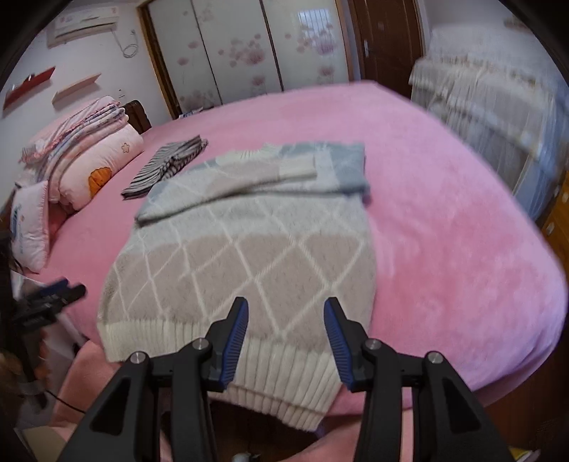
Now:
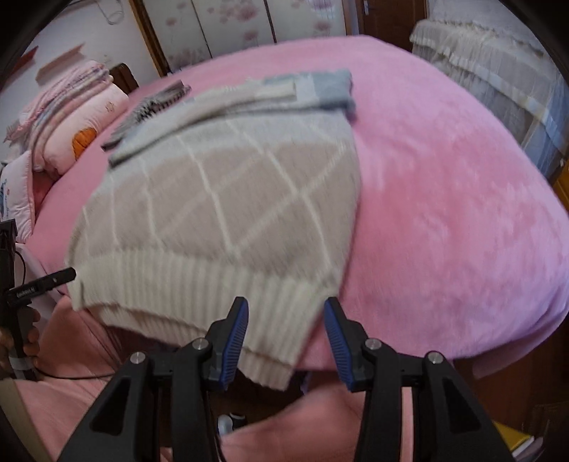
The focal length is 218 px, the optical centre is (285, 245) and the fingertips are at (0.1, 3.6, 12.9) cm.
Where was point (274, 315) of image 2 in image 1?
[312, 379]
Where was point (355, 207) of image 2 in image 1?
[372, 299]
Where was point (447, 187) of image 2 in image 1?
[444, 268]
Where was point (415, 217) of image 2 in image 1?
[417, 300]
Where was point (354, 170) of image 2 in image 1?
[372, 264]
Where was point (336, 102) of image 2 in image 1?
[354, 187]
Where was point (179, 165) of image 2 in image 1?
[216, 243]
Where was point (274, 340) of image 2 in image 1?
[311, 396]
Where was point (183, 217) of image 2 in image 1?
[231, 300]
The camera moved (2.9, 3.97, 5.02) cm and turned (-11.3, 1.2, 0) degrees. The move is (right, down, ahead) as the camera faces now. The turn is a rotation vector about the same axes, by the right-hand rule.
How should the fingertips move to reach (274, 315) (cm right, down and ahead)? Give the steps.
Match in image 1: (312, 379)
Lens distortion: too large to triangulate
Estimated depth ≈ 14.4 cm
Right of the camera ≈ -0.8 cm
Down from the camera ≈ 4.8 cm
From the fingertips = (right, down, depth) - fingertips = (-0.8, 4.8, 14.4) - (0.1, 3.6, 12.9) = (-0.9, 1.2, 1.5) cm
If I closed now, would that point be between the fingertips? maybe
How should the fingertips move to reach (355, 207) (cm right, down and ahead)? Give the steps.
Match in image 1: (372, 299)
Lens distortion: too large to triangulate
Estimated depth ≈ 15.5 cm
Right of the camera ≈ 5.2 cm
Down from the camera ≈ -2.9 cm
From the fingertips = (right, down, depth) - fingertips = (5.2, -2.9, 15.5) - (0.1, 3.6, 12.9) = (5.1, -6.5, 2.6) cm
If I closed now, would that point be between the fingertips? no
